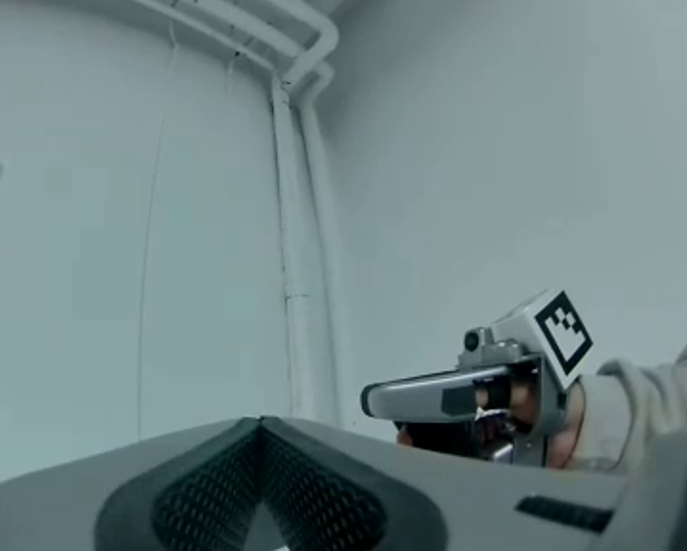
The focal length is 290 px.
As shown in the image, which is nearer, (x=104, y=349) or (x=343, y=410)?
(x=104, y=349)

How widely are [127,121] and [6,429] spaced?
1.02 m

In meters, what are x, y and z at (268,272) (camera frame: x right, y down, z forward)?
(-0.275, -0.012, 1.050)

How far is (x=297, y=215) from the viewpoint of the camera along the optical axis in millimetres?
1156

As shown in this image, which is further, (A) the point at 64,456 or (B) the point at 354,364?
(B) the point at 354,364

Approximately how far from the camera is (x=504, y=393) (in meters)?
0.20

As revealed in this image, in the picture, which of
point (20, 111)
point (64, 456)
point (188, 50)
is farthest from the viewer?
point (188, 50)

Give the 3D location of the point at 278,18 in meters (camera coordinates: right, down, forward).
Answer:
(-0.255, -1.387, 1.232)

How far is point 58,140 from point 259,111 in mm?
964

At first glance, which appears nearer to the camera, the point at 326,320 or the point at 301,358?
the point at 301,358

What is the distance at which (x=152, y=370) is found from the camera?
0.63 meters

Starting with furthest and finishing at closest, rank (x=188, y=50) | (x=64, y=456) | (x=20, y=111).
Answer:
1. (x=188, y=50)
2. (x=20, y=111)
3. (x=64, y=456)

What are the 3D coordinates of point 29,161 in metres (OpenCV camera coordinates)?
(-0.855, -0.348, 0.475)

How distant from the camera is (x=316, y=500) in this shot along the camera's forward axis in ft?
0.22

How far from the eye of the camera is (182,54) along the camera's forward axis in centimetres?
104.1

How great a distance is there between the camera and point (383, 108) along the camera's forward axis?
1310 millimetres

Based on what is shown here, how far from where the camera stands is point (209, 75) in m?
1.13

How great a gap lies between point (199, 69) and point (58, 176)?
91.3 centimetres

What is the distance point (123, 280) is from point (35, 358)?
1.029 ft

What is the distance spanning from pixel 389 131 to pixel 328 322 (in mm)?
888

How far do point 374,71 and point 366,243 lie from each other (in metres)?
0.95

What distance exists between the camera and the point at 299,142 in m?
1.43

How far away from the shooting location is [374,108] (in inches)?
52.82
